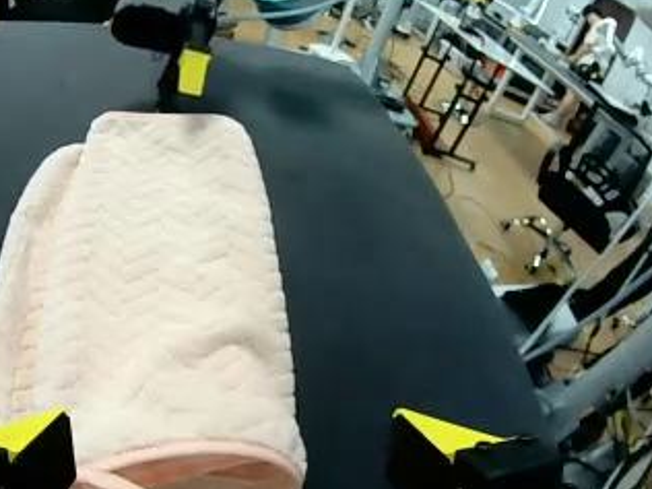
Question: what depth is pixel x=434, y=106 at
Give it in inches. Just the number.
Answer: 109.4

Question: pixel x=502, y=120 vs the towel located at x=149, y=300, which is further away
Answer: pixel x=502, y=120

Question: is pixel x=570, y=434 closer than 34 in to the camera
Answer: no

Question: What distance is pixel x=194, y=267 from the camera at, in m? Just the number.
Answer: 0.273

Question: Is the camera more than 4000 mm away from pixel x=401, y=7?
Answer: no

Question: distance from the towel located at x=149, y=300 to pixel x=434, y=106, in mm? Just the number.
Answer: 2837

